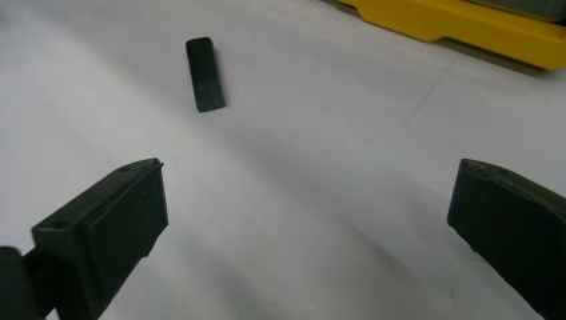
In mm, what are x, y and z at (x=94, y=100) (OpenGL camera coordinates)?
(-115, 37, -176)

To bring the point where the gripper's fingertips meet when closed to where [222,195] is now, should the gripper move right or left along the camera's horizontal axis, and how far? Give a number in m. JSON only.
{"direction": "left", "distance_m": 0.036}

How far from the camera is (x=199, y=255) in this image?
118 mm

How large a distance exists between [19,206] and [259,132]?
120 mm

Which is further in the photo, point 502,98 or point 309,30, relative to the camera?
point 309,30

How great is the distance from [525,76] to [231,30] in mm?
192

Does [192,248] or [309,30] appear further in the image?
[309,30]

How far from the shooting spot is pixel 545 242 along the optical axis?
2.51 inches

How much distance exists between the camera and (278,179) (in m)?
0.137

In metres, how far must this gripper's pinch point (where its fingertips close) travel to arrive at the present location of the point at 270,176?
0.030

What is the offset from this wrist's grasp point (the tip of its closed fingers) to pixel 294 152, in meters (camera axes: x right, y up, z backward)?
(-0.003, 0.012, -0.034)

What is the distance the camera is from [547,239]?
0.207 ft

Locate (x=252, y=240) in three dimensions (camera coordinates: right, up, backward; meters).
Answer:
(-0.012, -0.033, -0.121)

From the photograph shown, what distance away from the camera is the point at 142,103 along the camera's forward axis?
173mm

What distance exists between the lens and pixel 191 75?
0.561 ft

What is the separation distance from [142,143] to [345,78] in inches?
4.83

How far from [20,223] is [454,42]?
26.3cm

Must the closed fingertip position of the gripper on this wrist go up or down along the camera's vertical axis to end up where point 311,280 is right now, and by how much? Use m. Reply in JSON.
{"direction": "down", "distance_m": 0.038}

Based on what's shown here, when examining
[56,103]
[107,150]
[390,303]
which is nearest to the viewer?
[390,303]

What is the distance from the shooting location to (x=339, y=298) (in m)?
0.106

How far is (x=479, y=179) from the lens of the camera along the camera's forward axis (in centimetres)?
7.8

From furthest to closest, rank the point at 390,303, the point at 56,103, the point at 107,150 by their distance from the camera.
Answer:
the point at 56,103 → the point at 107,150 → the point at 390,303

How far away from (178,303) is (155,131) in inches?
3.62

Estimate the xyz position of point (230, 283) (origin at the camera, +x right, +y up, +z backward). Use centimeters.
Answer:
(-2.0, -4.7, -11.1)

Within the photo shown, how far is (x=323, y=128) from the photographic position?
15.4 centimetres

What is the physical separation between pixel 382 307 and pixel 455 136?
0.094 m

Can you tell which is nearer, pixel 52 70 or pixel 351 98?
pixel 351 98
